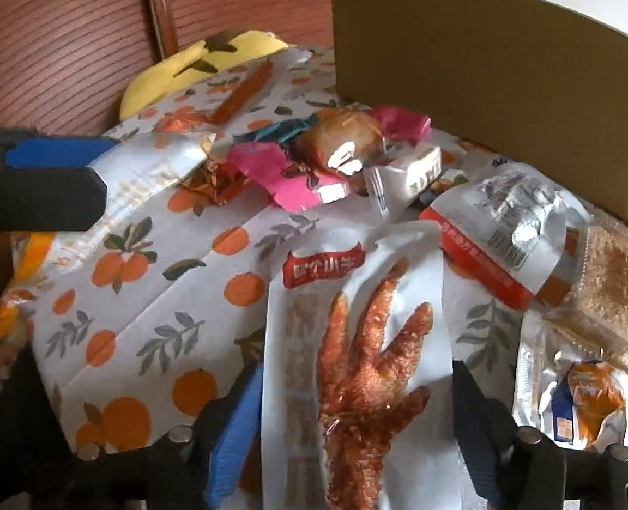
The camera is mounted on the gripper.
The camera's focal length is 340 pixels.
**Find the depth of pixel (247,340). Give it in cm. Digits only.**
13.5

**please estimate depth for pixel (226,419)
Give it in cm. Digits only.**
8.1

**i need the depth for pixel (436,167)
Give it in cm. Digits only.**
17.5

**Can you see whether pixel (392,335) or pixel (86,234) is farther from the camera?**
pixel (392,335)

